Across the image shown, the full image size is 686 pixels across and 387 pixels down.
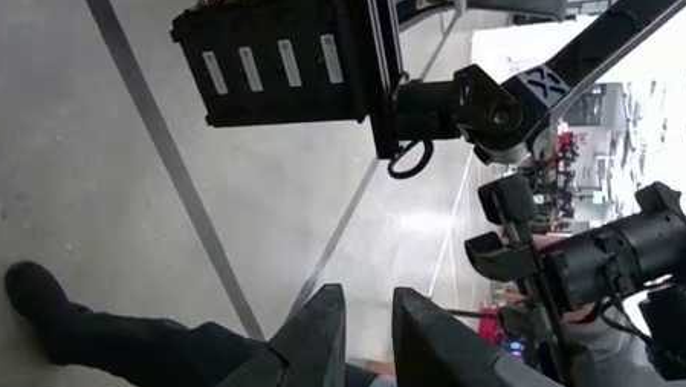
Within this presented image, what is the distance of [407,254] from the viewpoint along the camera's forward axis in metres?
3.422

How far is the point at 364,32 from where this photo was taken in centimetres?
44.9

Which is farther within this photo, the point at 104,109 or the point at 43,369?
the point at 104,109

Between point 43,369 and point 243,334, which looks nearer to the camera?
point 43,369

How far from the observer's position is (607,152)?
5.474 metres

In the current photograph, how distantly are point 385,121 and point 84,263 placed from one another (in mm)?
972

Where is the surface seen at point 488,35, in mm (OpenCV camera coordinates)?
(1648, -1784, 5799)

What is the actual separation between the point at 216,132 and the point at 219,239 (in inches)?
13.82

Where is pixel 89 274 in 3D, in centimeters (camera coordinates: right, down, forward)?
(-61.9, 19.8, 117.4)

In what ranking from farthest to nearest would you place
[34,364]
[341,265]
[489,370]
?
[341,265], [34,364], [489,370]

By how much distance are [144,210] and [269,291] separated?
70.2 cm

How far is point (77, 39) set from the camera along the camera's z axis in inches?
45.88

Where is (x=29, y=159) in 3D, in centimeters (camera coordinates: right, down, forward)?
(-67.9, -7.3, 105.1)

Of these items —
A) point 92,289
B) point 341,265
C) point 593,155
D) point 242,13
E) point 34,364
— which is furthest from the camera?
point 593,155

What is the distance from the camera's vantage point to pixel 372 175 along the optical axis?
113.47 inches

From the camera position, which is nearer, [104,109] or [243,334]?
[104,109]

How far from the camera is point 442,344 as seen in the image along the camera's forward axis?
7.6 centimetres

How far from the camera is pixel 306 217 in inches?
85.44

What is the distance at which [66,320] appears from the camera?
101.3cm

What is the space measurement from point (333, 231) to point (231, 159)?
33.32 inches

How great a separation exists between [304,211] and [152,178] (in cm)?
87.9

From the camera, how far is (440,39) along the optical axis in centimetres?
461.6

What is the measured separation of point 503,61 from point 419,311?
594.1cm
